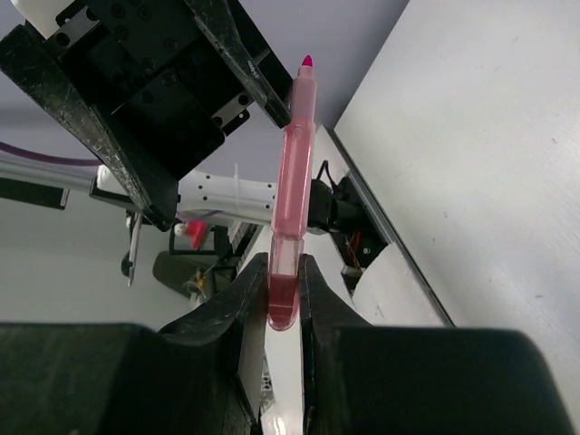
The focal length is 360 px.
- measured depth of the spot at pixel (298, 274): 12.5 centimetres
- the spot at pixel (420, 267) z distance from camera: 55.0 centimetres
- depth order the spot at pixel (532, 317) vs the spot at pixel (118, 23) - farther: The spot at pixel (532, 317)
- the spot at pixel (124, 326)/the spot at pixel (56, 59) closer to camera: The spot at pixel (124, 326)
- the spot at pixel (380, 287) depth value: 59.5 centimetres
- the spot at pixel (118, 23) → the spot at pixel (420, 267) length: 50.0 centimetres
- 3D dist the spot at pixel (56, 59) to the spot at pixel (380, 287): 53.4 centimetres
